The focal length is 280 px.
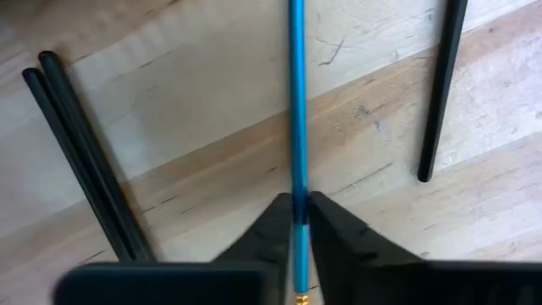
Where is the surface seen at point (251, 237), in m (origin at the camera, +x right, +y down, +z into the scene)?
(-0.005, 0.021, 0.069)

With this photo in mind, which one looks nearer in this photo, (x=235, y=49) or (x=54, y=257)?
(x=235, y=49)

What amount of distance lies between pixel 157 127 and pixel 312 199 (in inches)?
2.42

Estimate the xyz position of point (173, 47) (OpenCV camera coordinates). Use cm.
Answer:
(-3.3, -3.5, 9.0)

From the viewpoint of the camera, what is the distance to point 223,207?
0.361 feet

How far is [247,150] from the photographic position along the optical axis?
102mm

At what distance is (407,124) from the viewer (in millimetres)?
99

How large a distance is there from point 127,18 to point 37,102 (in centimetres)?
4.3

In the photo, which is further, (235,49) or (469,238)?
(469,238)

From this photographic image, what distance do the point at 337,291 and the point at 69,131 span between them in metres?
0.10

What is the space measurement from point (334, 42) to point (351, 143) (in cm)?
3.6

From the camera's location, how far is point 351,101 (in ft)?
0.32

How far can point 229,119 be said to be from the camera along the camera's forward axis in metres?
0.10

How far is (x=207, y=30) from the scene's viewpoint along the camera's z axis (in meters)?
0.09

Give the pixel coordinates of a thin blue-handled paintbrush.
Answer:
[296,102]

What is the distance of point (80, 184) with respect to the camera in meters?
0.10

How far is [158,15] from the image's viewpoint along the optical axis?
8.7cm

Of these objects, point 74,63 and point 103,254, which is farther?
point 103,254
